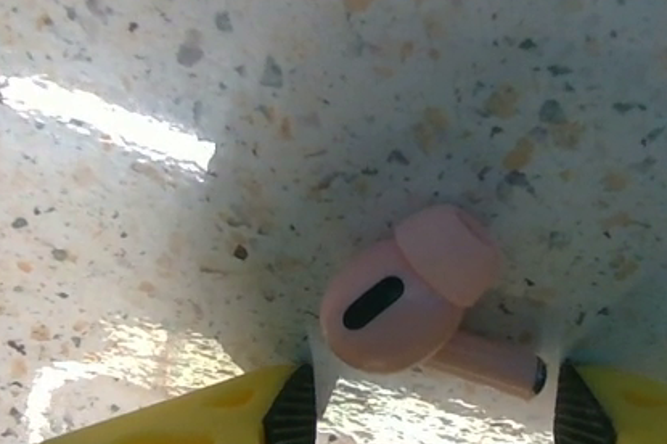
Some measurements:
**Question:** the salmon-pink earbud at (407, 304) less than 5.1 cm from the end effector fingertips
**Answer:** yes

